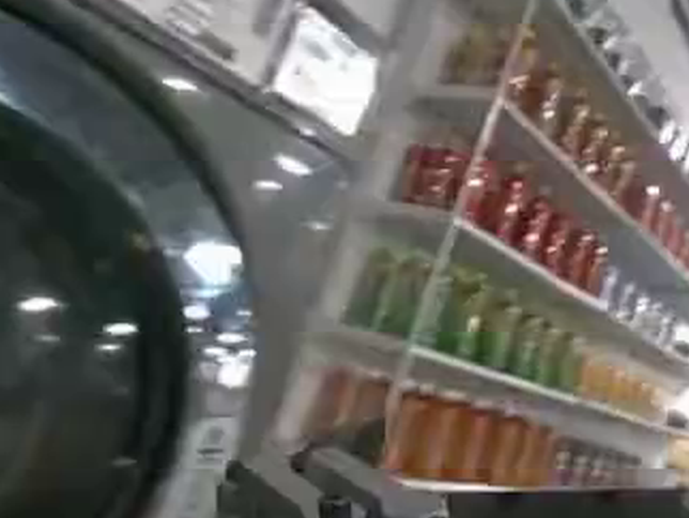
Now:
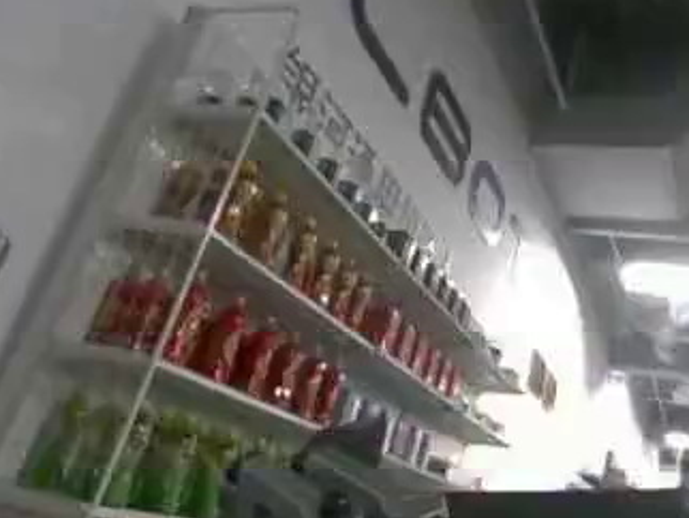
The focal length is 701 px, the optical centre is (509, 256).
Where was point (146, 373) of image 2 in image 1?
[446, 230]
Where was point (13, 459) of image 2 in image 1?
[338, 300]
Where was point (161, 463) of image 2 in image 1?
[455, 314]
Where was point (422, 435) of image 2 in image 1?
[669, 319]
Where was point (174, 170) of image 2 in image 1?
[457, 41]
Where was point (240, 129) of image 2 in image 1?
out of view
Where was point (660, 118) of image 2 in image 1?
out of view
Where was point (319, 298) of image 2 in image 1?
[586, 172]
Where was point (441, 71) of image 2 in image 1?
out of view
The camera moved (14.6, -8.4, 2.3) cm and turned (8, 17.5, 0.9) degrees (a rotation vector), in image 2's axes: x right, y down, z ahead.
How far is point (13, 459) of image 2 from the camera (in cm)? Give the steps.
Match in image 1: (338, 300)
Lens distortion: too large to triangulate
Depth by eye ≈ 148.8 cm
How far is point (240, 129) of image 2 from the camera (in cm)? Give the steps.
Match in image 1: out of view, so can't triangulate
Depth by eye ≈ 171.1 cm
